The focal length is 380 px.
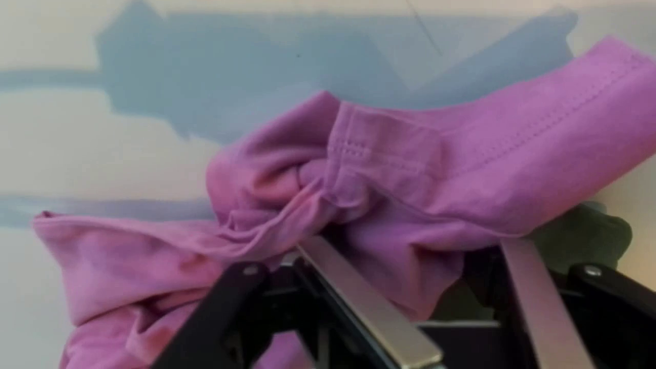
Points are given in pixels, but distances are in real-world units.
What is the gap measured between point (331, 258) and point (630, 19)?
141mm

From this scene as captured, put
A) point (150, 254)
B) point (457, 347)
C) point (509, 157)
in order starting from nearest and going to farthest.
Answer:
point (457, 347)
point (509, 157)
point (150, 254)

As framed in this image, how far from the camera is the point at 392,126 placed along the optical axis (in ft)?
0.419

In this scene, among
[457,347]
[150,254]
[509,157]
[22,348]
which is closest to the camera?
[457,347]

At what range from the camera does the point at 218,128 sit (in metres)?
0.159

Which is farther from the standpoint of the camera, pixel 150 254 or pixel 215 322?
pixel 150 254

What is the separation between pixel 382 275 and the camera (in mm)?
141

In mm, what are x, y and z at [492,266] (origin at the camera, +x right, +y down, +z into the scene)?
(59, 29, 136)

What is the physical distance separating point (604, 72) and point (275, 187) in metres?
0.111

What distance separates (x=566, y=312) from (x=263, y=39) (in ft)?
0.416

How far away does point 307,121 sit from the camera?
136mm

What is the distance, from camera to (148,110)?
0.154m

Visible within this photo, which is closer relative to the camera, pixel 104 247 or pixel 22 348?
pixel 104 247

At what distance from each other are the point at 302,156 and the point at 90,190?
0.109 metres

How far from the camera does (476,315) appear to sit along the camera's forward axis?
0.177m

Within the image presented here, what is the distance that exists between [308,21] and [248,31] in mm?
22

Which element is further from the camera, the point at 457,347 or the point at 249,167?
the point at 249,167

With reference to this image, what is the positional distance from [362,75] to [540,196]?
0.252ft

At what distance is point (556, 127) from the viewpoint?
114 millimetres

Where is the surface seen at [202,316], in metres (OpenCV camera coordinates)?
(-0.031, 0.031, 0.090)

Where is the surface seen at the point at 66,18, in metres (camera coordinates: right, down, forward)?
(-0.092, -0.059, 0.132)

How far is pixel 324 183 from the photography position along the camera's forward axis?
132 mm

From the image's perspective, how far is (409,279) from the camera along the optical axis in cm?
13.6
